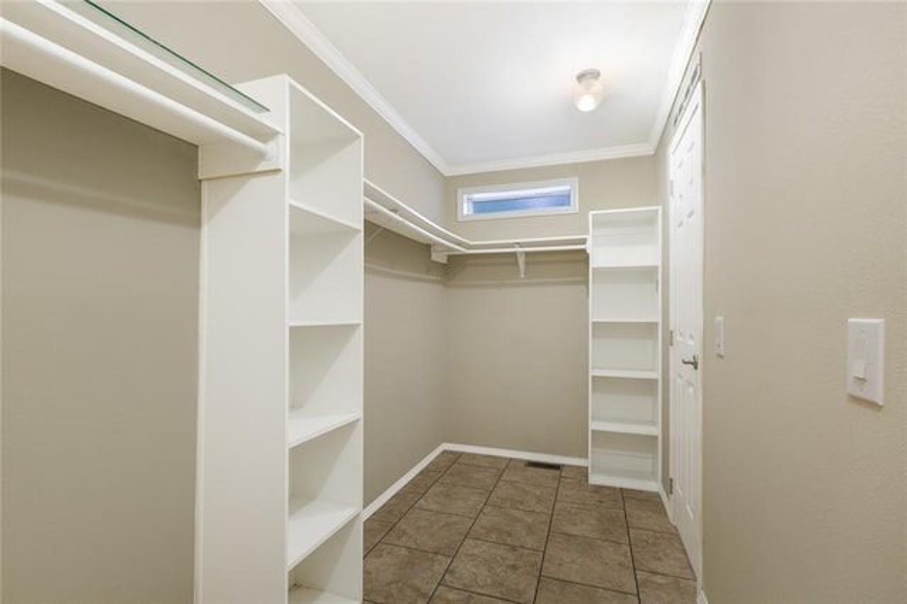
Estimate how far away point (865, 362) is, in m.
0.652
